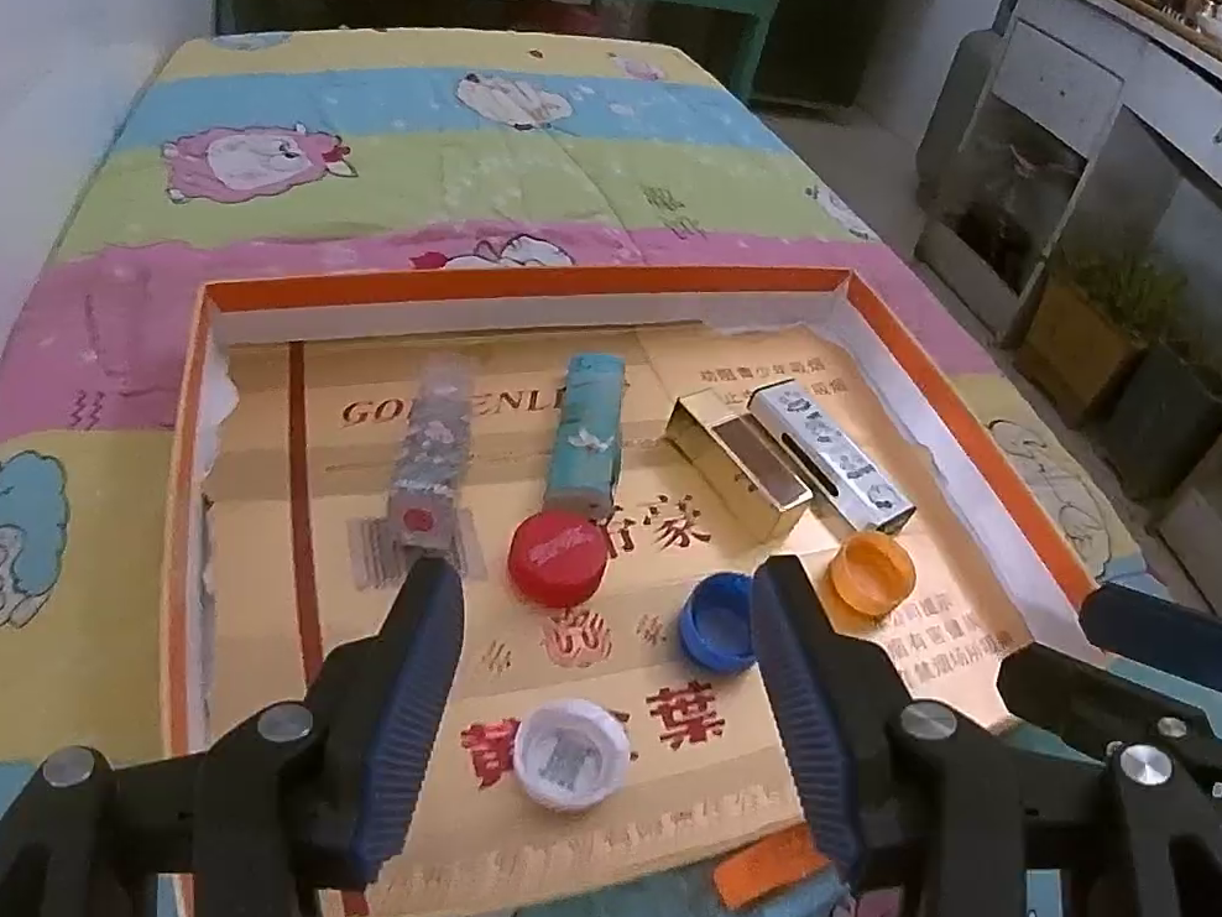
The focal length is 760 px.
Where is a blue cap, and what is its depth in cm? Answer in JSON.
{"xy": [719, 620], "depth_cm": 22.8}
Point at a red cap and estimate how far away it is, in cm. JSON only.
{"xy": [558, 558], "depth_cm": 22.1}
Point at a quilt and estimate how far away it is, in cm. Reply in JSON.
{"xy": [372, 109], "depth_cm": 48.1}
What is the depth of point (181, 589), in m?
0.178
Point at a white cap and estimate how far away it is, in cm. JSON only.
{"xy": [573, 751], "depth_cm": 18.6}
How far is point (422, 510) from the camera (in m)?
0.219
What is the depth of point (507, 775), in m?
0.183
